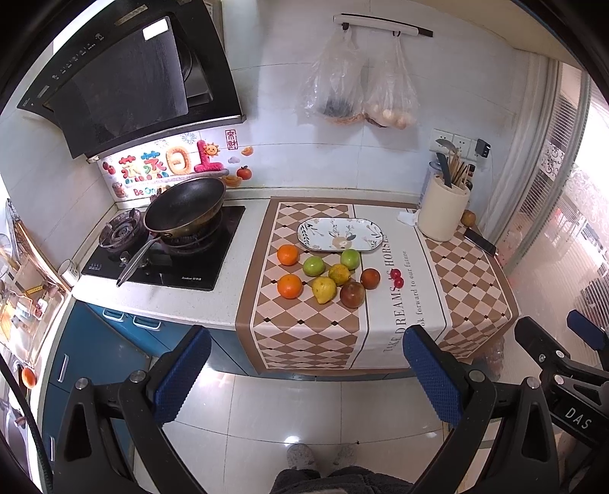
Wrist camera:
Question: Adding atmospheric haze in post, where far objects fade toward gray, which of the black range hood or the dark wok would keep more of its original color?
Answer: the black range hood

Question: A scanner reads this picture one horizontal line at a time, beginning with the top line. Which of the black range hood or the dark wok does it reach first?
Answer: the black range hood

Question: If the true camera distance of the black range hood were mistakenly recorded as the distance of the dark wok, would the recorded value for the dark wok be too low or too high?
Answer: too low

